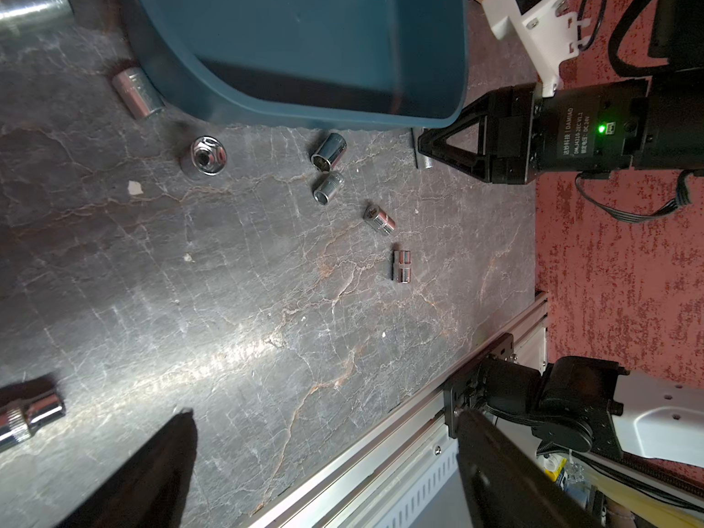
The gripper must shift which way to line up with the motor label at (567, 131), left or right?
Should be right.
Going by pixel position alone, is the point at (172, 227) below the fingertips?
No.
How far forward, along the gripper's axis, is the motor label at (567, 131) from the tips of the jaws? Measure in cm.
17.1 cm or so.
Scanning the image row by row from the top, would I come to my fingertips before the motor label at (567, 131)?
No.
